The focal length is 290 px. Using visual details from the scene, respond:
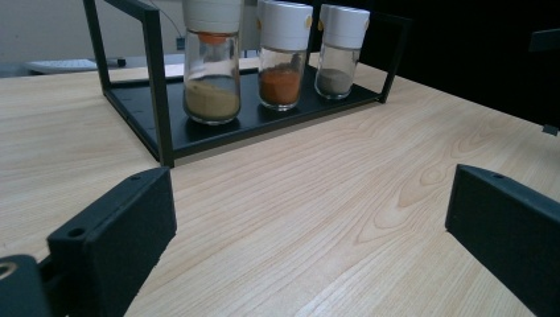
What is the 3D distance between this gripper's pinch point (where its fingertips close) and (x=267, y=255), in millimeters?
131

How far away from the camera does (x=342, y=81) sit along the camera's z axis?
18.27 inches

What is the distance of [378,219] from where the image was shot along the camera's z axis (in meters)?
0.27

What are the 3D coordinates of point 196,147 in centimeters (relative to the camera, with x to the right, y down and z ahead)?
(-9.4, -1.3, 32.1)

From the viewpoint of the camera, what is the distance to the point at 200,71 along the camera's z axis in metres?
0.32

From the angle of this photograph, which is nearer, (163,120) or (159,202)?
(159,202)

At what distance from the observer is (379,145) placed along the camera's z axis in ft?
1.30

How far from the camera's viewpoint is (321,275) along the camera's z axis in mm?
215

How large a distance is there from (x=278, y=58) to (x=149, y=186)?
13.25 inches

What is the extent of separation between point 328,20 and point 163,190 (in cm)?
41.3

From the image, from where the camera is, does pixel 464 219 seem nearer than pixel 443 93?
Yes

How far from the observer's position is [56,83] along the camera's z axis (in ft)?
1.44

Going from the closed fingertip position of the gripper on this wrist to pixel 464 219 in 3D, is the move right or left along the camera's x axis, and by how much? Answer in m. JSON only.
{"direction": "right", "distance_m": 0.047}

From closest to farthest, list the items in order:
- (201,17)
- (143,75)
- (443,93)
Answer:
(201,17) → (143,75) → (443,93)

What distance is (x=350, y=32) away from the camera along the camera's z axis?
417 mm

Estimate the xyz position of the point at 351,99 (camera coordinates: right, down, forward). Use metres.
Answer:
(0.124, -0.102, 0.495)

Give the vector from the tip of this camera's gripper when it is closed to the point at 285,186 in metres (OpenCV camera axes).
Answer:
(-0.004, 0.021, 0.184)

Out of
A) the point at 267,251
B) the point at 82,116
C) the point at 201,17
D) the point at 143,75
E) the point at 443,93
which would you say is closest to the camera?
the point at 267,251

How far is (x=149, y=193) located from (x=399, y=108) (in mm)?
523

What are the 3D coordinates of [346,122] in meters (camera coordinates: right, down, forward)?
(0.104, -0.057, 0.449)

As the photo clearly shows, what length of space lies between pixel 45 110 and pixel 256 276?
0.36 m

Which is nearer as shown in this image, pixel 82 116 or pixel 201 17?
pixel 201 17

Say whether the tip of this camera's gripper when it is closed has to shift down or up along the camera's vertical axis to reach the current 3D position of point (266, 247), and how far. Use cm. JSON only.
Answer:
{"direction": "down", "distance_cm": 6.4}

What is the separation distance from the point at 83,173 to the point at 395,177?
33.3cm

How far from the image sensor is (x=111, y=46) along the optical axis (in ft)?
4.61

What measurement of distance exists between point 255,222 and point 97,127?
24.6 centimetres

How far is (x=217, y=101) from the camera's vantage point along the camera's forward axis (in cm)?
33.6
